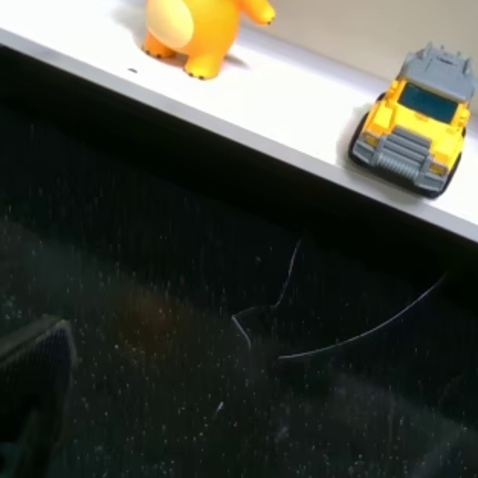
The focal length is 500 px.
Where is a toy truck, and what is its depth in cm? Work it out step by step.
Location: (408, 139)
Endpoints: (380, 94), (464, 135)
Span in the image = sqrt((464 - 380)^2 + (135 - 94)^2) = 93 px
Real span: about 5.4 cm
Depth = focal length * real span / span in the image = 500 * 5.4 / 93 = 29.0 cm
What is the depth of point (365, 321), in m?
0.339
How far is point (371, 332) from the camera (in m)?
0.332
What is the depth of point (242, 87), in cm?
35.8
